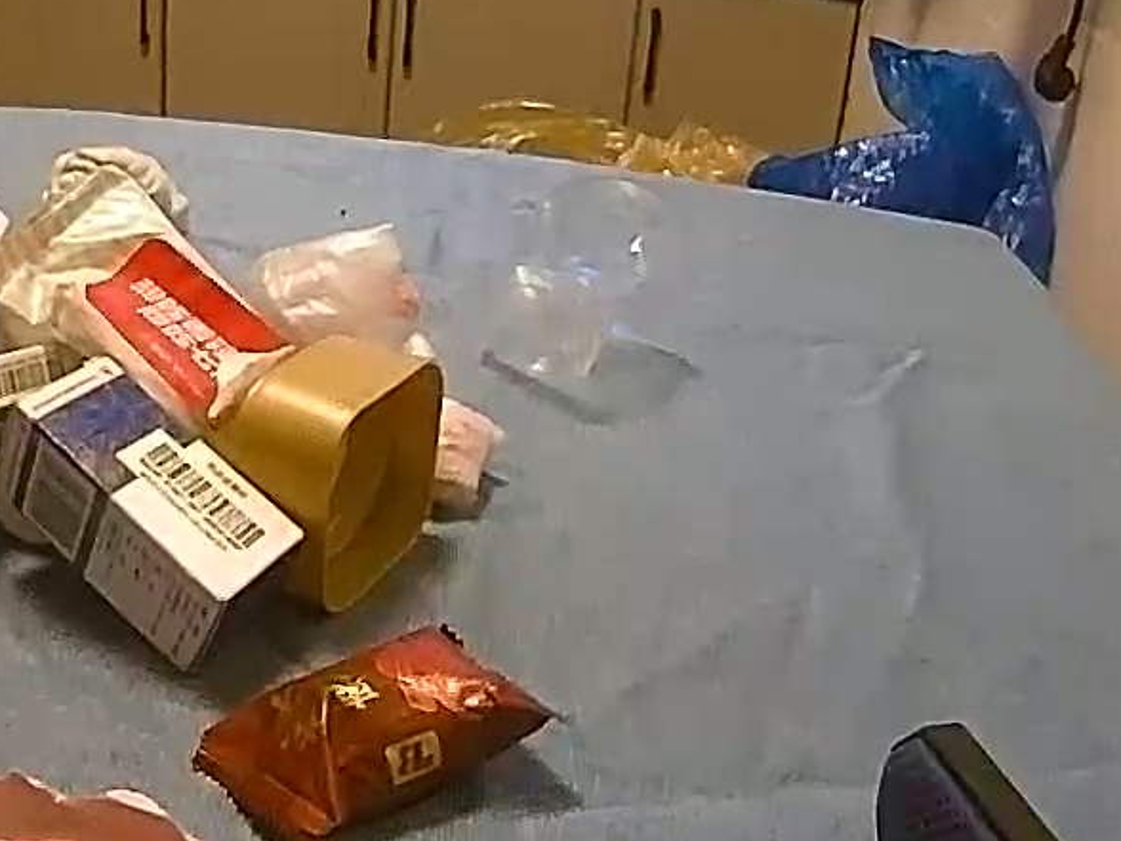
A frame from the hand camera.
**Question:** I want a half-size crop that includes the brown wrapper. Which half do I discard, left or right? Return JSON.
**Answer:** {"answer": "right"}

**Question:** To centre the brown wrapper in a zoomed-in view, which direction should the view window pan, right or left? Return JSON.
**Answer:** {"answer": "left"}

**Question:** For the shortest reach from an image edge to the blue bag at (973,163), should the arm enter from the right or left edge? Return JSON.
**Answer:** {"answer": "right"}

